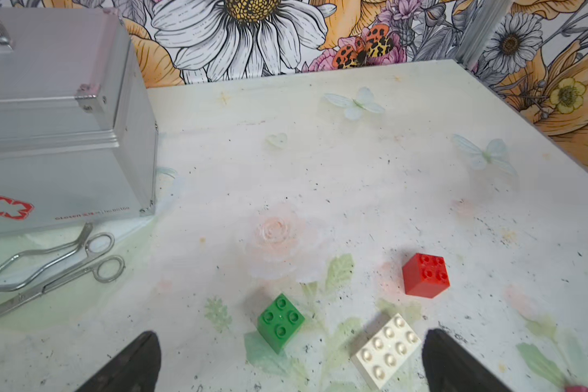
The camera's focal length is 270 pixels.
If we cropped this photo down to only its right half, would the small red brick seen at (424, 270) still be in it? yes
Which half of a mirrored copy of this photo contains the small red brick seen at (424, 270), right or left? left
